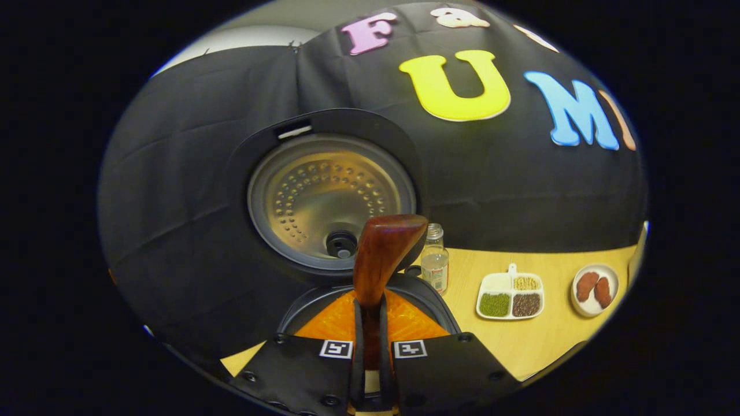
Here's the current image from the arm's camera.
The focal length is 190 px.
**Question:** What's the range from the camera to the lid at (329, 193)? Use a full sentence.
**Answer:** In this image, the depth of the lid at (329, 193) is roughly 9.5in.

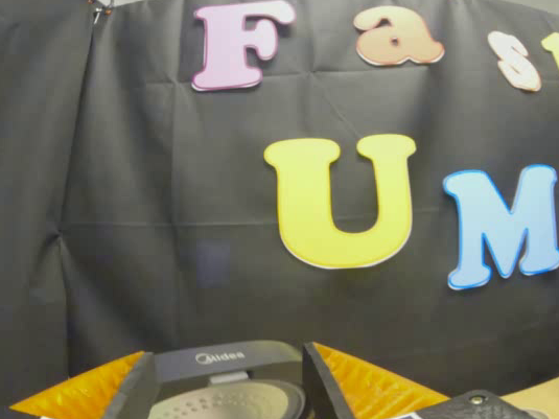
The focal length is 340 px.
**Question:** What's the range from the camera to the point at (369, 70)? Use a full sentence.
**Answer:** In this image, the depth of the point at (369, 70) is roughly 33.0in.

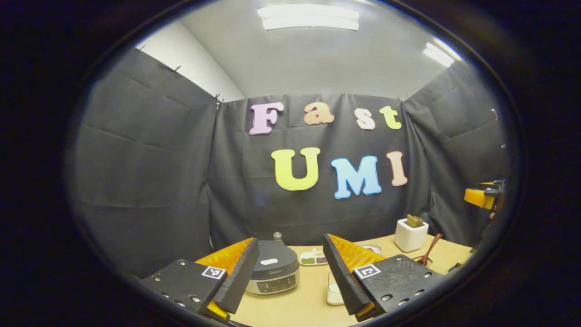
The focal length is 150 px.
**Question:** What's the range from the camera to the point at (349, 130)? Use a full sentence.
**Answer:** In this image, the depth of the point at (349, 130) is roughly 45.0in.

